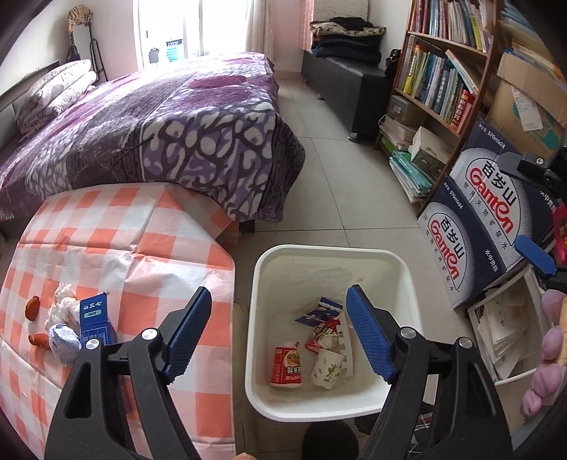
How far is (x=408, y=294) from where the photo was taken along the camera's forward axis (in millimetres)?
266

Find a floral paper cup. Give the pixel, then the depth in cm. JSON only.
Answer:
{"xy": [327, 370], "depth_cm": 38.4}

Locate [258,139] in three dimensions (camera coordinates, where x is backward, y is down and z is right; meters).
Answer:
(-0.388, -0.181, -0.040)

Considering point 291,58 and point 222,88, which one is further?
point 291,58

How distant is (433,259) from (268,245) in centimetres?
56.8

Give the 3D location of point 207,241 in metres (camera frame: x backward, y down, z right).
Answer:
(-0.329, 0.011, -0.113)

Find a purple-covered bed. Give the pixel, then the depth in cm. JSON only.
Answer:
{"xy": [159, 134], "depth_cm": 36.0}

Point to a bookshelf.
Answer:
(443, 81)

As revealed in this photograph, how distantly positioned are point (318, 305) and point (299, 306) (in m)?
0.042

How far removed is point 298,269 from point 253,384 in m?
0.182

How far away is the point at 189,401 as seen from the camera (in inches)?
6.66

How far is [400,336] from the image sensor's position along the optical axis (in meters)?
0.067

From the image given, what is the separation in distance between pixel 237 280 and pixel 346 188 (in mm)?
535

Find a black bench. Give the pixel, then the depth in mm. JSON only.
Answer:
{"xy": [347, 81], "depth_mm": 876}

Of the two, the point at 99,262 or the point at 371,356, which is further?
the point at 99,262

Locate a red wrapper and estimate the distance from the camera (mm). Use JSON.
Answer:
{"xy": [324, 333], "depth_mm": 425}

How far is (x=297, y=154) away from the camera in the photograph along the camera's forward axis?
17.70 inches

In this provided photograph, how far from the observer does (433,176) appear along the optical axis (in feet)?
2.090

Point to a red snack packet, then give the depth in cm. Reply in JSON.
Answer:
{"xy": [287, 366], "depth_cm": 38.3}

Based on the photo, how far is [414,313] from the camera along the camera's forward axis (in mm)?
244

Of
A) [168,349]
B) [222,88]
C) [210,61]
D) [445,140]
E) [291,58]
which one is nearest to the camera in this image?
[168,349]

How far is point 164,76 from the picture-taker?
695mm

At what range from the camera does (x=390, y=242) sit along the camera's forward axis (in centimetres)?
65.3
